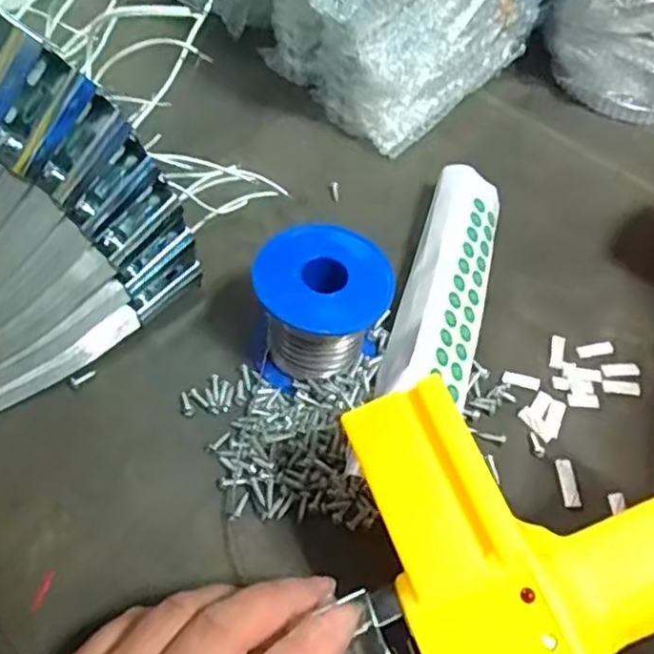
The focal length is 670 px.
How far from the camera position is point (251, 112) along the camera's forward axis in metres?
0.484

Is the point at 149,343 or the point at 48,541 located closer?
the point at 48,541

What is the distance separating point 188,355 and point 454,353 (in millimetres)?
139

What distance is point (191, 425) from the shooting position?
1.085 feet

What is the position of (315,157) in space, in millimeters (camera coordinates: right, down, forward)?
(-8, -116, 458)

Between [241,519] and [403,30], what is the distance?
0.990 feet

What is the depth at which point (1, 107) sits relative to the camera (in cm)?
23.1

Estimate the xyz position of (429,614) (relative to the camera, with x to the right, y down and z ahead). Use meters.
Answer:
(0.033, 0.094, 0.222)

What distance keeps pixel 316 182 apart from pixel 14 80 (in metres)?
0.232

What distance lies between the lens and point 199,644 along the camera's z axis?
22.3cm

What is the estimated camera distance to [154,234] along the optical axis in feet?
1.046

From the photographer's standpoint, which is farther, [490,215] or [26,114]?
[490,215]

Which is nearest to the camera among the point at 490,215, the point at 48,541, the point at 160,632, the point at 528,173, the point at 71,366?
the point at 160,632

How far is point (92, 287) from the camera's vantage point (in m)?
0.314

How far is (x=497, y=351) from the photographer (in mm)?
371

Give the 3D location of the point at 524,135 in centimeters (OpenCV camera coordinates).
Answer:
(14.4, -14.0, 48.9)

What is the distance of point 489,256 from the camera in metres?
0.403

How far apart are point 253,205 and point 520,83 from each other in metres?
0.261

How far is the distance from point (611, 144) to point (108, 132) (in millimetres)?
377

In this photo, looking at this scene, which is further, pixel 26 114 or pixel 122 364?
pixel 122 364

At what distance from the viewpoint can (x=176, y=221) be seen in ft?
1.074

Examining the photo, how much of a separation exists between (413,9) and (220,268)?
0.197 m

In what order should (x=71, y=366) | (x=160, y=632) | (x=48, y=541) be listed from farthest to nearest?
(x=71, y=366)
(x=48, y=541)
(x=160, y=632)
